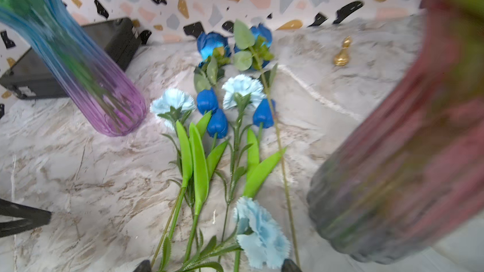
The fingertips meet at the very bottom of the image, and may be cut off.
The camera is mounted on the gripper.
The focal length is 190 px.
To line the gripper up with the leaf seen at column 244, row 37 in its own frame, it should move 0.045 m to the right and 0.116 m up.
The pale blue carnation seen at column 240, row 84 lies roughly 0.250 m from the fingertips.
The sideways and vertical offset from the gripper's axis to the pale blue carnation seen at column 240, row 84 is 0.034 m to the right and 0.054 m up.
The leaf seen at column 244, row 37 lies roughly 0.342 m from the fingertips.
